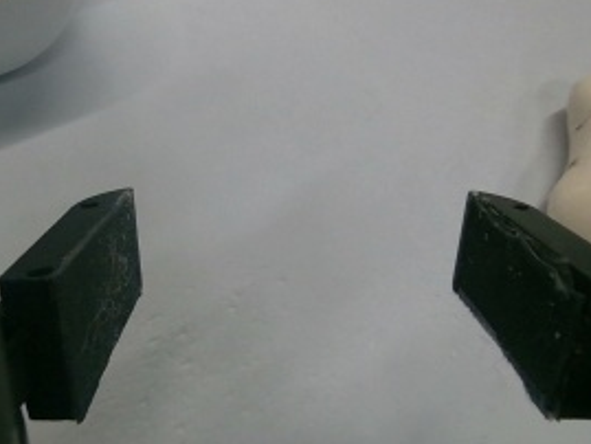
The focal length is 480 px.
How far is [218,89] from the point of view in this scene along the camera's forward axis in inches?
7.57

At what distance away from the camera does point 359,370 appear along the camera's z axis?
0.506 feet

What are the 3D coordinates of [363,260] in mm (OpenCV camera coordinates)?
(24, 14, 172)

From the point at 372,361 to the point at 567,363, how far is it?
0.085m

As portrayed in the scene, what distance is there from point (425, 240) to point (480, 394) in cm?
5.6

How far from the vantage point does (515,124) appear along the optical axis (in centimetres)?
21.8

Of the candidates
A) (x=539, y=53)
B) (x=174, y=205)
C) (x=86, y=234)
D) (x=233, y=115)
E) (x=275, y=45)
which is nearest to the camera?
(x=86, y=234)

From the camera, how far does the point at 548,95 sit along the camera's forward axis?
23.1cm

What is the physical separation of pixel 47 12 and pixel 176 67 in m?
0.052

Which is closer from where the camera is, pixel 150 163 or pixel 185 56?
pixel 150 163

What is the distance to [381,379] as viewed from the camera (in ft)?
0.506

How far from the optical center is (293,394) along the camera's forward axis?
147 mm

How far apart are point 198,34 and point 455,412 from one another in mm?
176

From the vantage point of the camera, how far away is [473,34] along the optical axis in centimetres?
23.8

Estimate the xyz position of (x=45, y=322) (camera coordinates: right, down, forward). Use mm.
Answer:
(-39, 15, 71)

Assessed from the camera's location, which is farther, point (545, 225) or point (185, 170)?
point (185, 170)

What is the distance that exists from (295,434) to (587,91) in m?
0.183

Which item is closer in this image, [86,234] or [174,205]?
[86,234]

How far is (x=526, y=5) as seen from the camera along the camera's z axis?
0.842 ft

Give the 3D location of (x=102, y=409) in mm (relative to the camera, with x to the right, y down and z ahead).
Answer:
(-56, 55, 134)

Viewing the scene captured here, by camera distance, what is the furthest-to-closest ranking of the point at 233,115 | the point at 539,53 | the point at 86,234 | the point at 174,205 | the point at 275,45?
the point at 539,53
the point at 275,45
the point at 233,115
the point at 174,205
the point at 86,234

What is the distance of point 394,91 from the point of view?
0.693 ft
